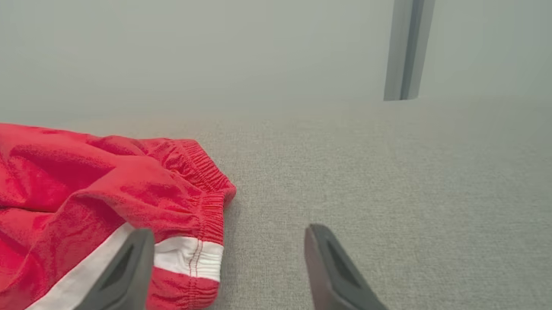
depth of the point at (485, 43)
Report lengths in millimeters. 750 millimeters
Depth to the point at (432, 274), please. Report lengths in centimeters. 23.1 centimeters
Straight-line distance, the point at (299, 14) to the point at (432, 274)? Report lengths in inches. 23.2 inches
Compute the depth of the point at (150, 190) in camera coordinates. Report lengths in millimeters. 204 millimeters
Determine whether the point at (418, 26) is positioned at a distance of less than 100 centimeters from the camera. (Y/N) Y
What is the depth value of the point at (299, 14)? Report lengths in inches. 28.3 inches
